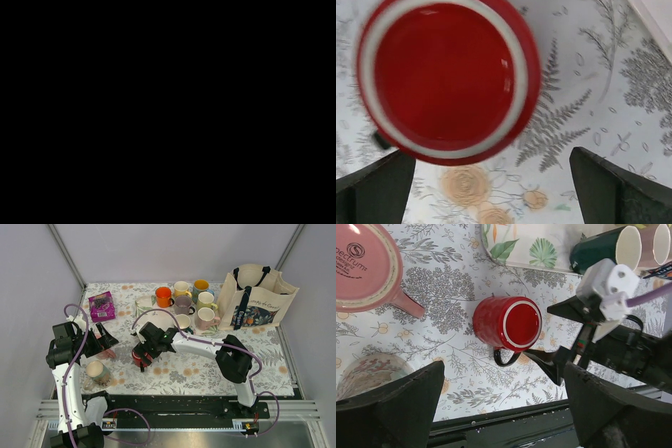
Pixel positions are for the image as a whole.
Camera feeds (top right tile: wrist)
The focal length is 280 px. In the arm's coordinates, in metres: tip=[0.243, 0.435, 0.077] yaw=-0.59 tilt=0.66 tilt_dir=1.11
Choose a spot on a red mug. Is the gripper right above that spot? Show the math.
Red mug: at (448, 66)
Spot straight below the gripper: (499, 127)
Offset right in the image ≈ -0.014 m
Offset up in the image ≈ 0.047 m
Image right, in the arm's axes = (cos(yaw), sin(yaw)) = (cos(-0.59), sin(-0.59)) = (0.831, -0.556)
Image up, in the arm's axes = (-sin(yaw), cos(yaw)) = (0.556, 0.831)
Move = offset right * image right + offset up * image up = -0.014 * (0.831, -0.556) + 0.047 * (0.556, 0.831) = (0.014, 0.047) m
Target = tip + move = (0.243, 0.435) + (0.014, 0.047) = (0.257, 0.482) m
Length of the move = sqrt(0.014^2 + 0.047^2) = 0.049 m
Lined up (within 0.02 m)? 0.049 >= 0.02, so no
